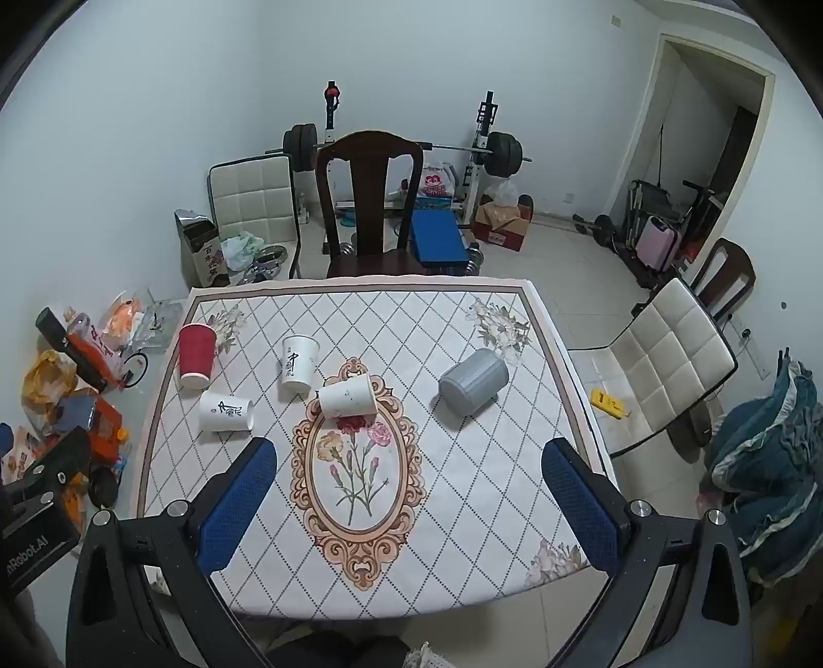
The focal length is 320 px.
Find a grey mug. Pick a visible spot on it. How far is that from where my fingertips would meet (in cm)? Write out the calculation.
Where the fingertips would meet: at (411, 436), depth ≈ 12.9 cm
Grey mug: at (473, 381), depth ≈ 50.9 cm
Forward = object depth − fingertip depth = 50.9 − 12.9 = 38.0 cm
Right of the fingertips ≈ 10.5 cm
Down from the fingertips ≈ 1.6 cm
Straight-line distance = √(forward² + right² + down²) = √(38.0² + 10.5² + 1.6²) = 39.5 cm
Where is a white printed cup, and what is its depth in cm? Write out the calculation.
Position in the image: (299, 364)
Edges: (296, 394), (301, 335)
Size in the image = √((301 − 296)² + (394 − 335)²) = 59 px
Real size ≈ 10.6 cm
Distance from the camera = focal length × real size ÷ size in the image = 320 × 10.6 ÷ 59 = 57.5 cm
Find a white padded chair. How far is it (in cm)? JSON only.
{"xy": [664, 359], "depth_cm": 82.9}
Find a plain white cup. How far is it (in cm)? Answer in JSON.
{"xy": [349, 395], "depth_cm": 49.4}
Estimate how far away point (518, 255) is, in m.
2.17
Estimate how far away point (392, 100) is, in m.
1.64
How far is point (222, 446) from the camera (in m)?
0.47
